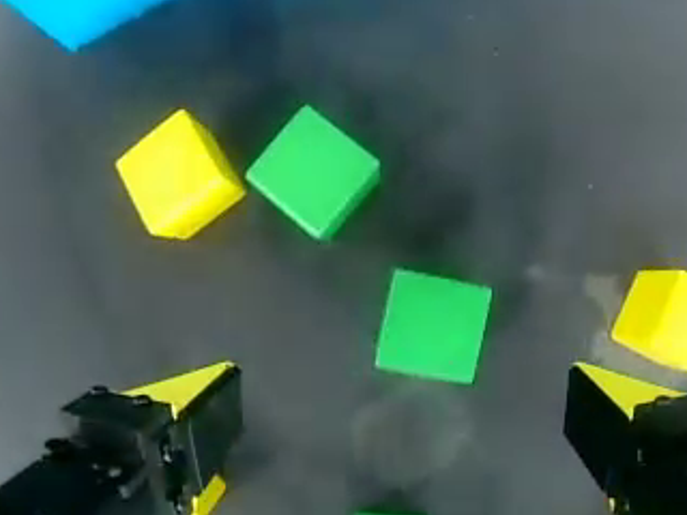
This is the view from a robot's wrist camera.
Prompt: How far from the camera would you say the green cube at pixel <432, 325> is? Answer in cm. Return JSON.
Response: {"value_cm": 12.4}

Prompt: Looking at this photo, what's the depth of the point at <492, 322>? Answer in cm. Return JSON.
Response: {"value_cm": 15.1}

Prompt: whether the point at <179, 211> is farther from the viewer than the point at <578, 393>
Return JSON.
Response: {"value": true}

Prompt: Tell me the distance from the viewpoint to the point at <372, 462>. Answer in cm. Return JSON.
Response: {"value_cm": 15.4}

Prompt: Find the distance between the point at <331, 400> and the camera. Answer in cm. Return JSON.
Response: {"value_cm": 15.7}

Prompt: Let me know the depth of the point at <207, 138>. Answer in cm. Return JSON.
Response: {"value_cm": 15.0}

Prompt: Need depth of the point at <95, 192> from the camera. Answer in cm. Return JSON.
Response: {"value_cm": 17.2}

